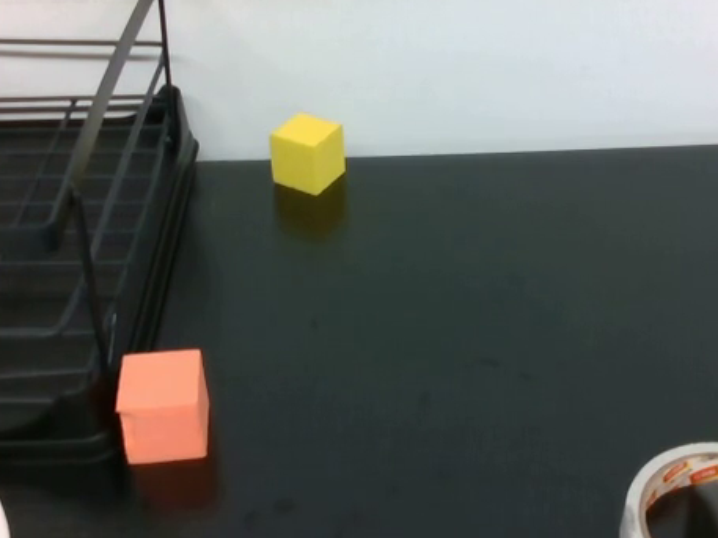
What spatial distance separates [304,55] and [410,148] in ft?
0.337

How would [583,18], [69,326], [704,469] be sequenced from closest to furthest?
[704,469]
[69,326]
[583,18]

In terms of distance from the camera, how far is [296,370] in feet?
1.599

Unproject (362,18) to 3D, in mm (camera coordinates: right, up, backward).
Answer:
(2, 165, -635)

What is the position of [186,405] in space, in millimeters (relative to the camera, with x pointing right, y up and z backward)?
(-77, -61, -425)

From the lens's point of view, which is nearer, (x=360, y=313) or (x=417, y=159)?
(x=360, y=313)

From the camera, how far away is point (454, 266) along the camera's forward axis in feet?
1.827

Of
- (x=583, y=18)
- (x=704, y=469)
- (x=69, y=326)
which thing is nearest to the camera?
(x=704, y=469)

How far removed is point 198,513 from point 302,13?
0.352 meters

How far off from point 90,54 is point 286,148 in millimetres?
154

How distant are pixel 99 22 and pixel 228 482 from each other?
35.4 cm

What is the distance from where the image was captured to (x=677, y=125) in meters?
0.686

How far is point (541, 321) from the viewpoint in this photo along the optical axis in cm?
51.8

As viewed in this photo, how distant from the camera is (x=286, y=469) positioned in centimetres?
43.5

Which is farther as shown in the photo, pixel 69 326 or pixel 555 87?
pixel 555 87

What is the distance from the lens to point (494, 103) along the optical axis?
0.673 m

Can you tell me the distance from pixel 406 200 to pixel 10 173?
0.257 metres

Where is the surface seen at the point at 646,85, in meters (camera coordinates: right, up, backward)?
(0.200, 0.127, -0.668)

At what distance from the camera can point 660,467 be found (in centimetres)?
40.2

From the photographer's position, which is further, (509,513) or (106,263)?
(106,263)

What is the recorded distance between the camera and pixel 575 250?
570 mm

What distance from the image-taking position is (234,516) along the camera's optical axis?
414mm

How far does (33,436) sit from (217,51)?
1.018 feet
